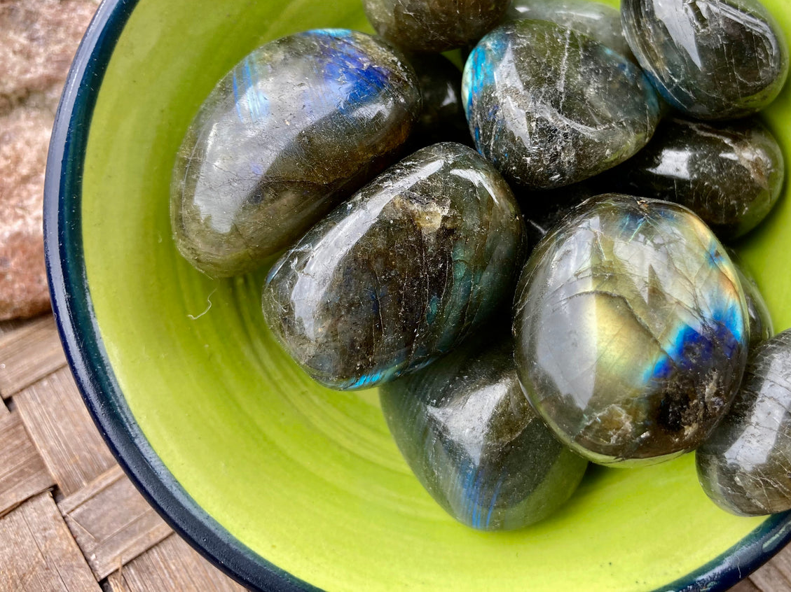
- what's the real distance point x=246, y=342 to the labradorite tumble stone seen at x=630, y=330
I need it in centimetres. Don't use digits.
- Seven centimetres
- Check whether the labradorite tumble stone seen at x=630, y=330 lies at a greater depth than point x=409, y=414.
- No
- Determine whether the stone with blue flash seen at x=286, y=144 is positioned farther from the camera than point x=246, y=342.
- No
- Tell me the distance from the viewpoint to point x=464, y=189. I need it in centimetres. Don't use digits.
- Fourteen centimetres
- Say the depth of point x=75, y=209. I need it in centimetres. Don't use digits.
- Fifteen centimetres
